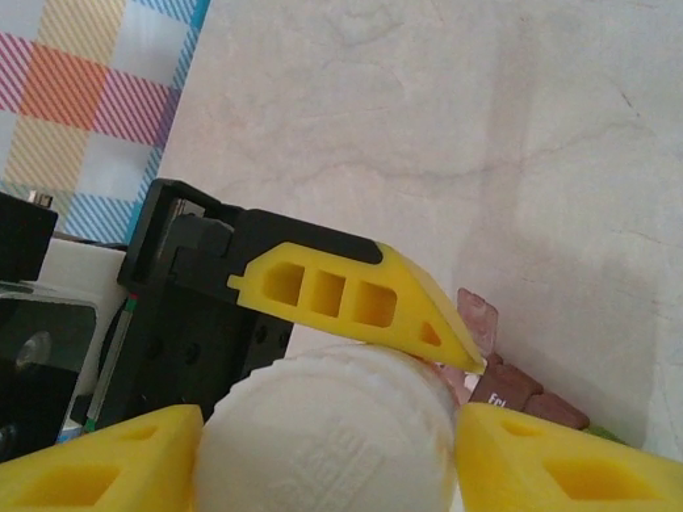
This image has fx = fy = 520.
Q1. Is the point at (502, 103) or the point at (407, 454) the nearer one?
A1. point at (407, 454)

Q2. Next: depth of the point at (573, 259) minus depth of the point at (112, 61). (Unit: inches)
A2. -13.1

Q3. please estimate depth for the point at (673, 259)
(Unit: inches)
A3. 10.6

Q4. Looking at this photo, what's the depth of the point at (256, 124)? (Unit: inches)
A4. 20.8

